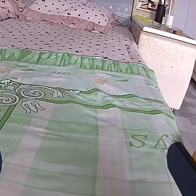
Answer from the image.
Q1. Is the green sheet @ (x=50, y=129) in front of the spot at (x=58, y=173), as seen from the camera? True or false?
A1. false

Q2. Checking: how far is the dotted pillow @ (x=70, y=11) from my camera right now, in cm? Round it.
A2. 170 cm

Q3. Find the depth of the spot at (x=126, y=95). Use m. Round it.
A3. 0.67 m

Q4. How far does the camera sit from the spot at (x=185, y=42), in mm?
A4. 1372 mm

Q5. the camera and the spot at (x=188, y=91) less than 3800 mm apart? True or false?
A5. true

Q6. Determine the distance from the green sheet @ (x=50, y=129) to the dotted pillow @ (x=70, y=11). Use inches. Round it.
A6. 58 in

